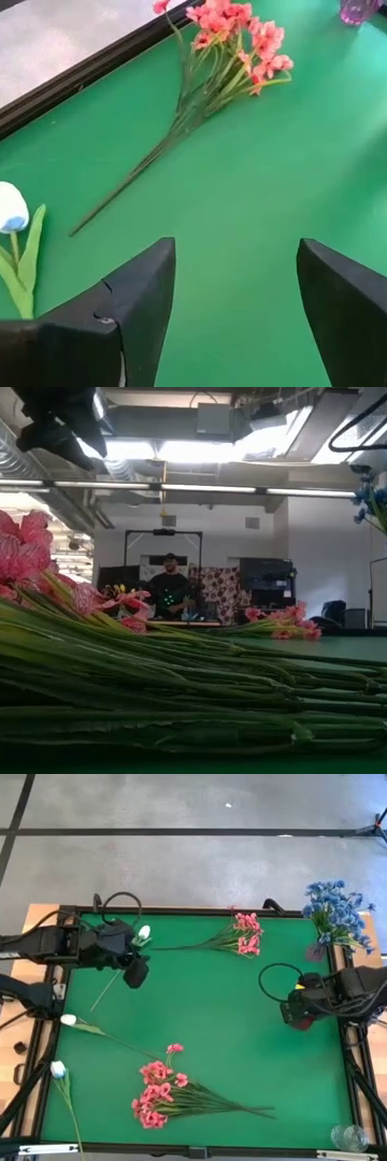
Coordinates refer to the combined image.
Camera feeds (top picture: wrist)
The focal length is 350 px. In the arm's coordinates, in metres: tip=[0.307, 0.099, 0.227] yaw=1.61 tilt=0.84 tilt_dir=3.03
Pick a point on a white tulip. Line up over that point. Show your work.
White tulip: at (7, 207)
Where the gripper would land: (177, 335)
Offset right in the image ≈ -0.165 m
Offset up in the image ≈ 0.109 m
Image right, in the arm's axes = (cos(yaw), sin(yaw)) = (cos(1.61), sin(1.61)) = (-0.039, 0.999)
Image up, in the arm's axes = (-sin(yaw), cos(yaw)) = (-0.999, -0.039)
Move = offset right * image right + offset up * image up = -0.165 * (-0.039, 0.999) + 0.109 * (-0.999, -0.039) = (-0.102, -0.169) m
New position = tip + move = (0.307, 0.099) + (-0.102, -0.169) = (0.205, -0.070) m
Length of the move = sqrt((-0.102)^2 + (-0.169)^2) = 0.197 m
Lined up before the move (within 0.02 m)? 0.197 >= 0.02, so no
